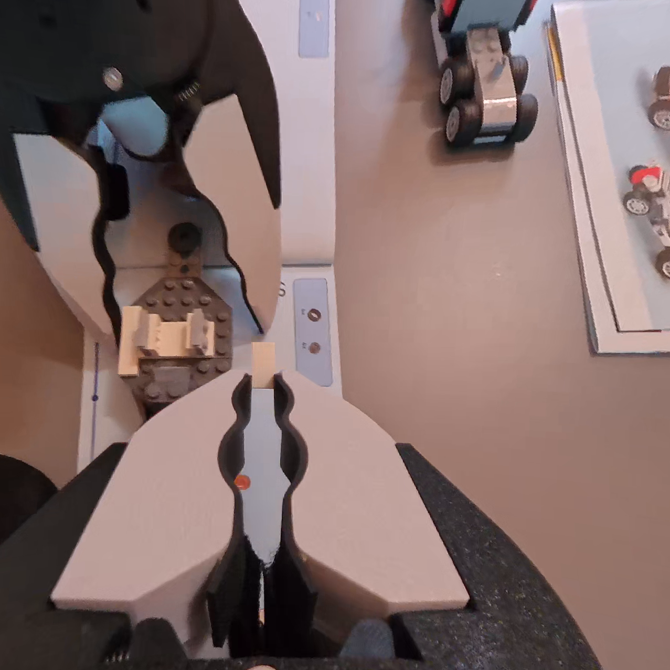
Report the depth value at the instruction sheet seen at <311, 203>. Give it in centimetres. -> 23.7 centimetres
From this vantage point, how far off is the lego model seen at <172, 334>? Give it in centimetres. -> 17.6 centimetres
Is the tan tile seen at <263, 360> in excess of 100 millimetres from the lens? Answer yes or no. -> yes
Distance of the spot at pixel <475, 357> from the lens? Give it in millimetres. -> 220 millimetres
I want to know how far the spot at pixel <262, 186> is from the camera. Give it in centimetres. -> 17.2 centimetres
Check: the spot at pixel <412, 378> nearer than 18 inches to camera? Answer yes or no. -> yes
